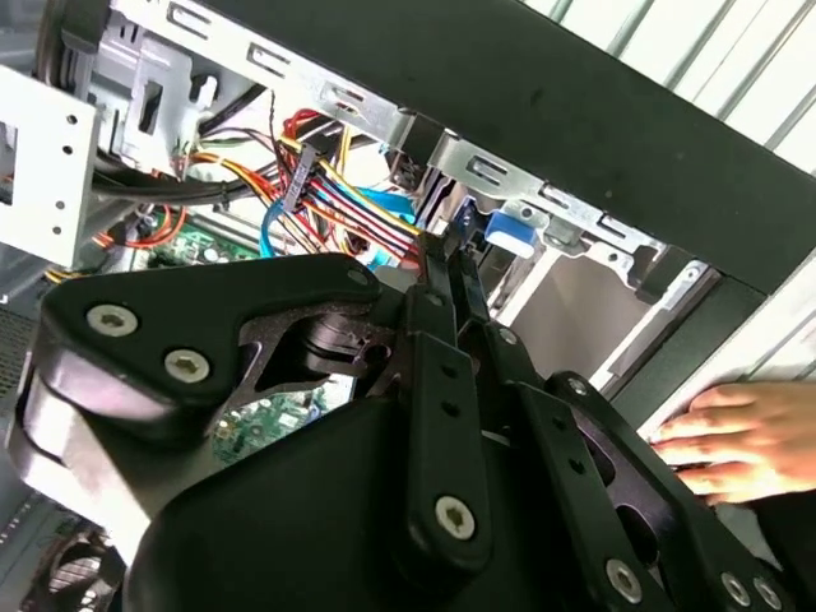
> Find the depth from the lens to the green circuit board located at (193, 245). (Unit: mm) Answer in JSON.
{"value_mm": 335}
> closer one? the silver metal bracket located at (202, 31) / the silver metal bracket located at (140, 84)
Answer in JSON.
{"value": "silver metal bracket located at (202, 31)"}
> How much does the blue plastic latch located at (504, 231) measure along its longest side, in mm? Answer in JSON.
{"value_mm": 16}
